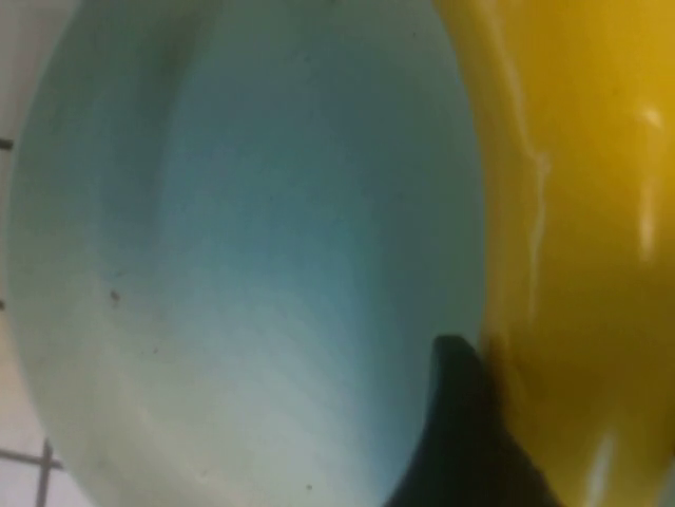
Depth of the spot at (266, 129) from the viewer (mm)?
Estimated at 166 mm.
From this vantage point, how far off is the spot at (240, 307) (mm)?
The depth is 173 mm.
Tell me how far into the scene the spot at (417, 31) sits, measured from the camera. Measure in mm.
Looks like 159 mm.
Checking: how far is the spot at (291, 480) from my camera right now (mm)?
I'd estimate 178 mm.
